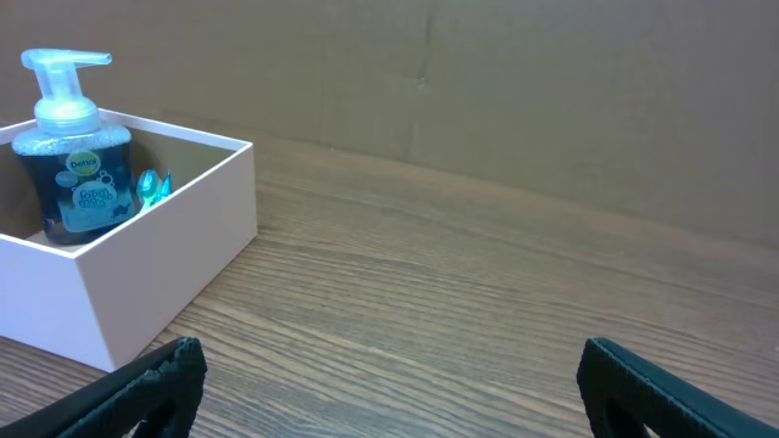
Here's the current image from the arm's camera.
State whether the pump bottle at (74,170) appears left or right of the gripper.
Left!

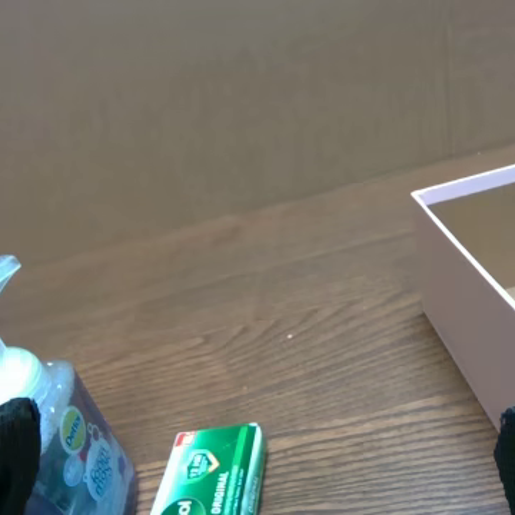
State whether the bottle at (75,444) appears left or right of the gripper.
Left!

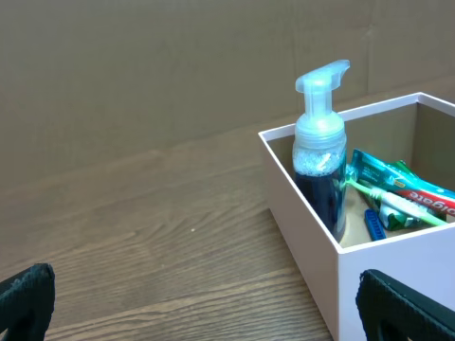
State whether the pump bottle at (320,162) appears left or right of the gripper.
Right!

